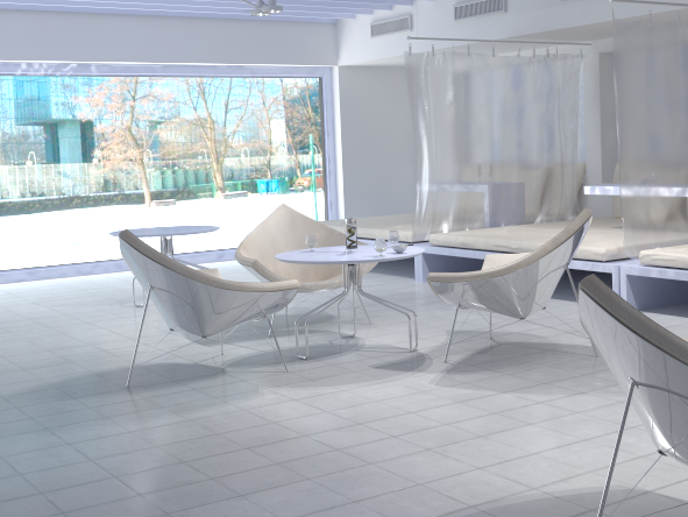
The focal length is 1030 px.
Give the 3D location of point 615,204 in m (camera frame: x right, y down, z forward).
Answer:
(2.39, -0.48, 8.96)

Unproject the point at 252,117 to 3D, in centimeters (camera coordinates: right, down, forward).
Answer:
(-111, -172, 1256)

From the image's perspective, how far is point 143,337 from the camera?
644 centimetres

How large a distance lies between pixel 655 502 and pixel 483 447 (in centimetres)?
79

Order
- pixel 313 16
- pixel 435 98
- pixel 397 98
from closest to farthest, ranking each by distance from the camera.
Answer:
pixel 435 98, pixel 313 16, pixel 397 98

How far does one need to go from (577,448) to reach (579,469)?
0.78ft

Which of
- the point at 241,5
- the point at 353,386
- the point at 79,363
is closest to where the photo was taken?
the point at 353,386

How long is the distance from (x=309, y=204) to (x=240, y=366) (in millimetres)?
7732

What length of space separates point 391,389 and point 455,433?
2.64ft

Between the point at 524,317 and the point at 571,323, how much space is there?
1.11 meters

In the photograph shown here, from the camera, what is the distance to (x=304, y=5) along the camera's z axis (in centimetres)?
961

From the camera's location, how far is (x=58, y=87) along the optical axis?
11349 mm

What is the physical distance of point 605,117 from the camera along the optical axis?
924cm

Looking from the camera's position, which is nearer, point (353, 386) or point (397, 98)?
point (353, 386)

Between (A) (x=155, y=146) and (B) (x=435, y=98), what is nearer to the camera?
(B) (x=435, y=98)

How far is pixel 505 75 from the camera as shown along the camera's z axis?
8.76m

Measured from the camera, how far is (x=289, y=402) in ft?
15.1

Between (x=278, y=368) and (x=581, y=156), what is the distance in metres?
5.35

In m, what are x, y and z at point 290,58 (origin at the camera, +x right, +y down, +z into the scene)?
(-0.56, -2.09, 10.78)

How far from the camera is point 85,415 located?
4569mm

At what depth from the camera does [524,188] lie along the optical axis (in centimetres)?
890

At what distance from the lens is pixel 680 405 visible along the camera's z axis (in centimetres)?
253

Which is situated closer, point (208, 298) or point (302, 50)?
point (208, 298)
